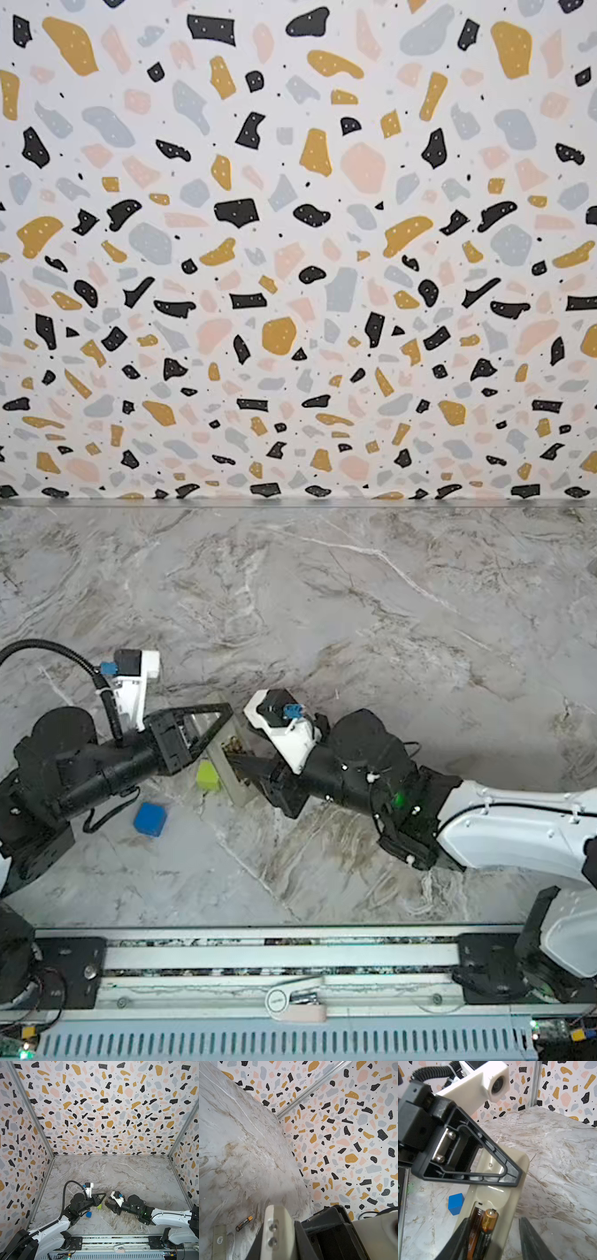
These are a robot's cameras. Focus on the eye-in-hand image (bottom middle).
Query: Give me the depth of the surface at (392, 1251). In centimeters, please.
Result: 12.4 cm.
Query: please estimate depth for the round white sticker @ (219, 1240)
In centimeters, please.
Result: 17.0 cm.
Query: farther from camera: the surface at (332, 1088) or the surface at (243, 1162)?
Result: The surface at (332, 1088).
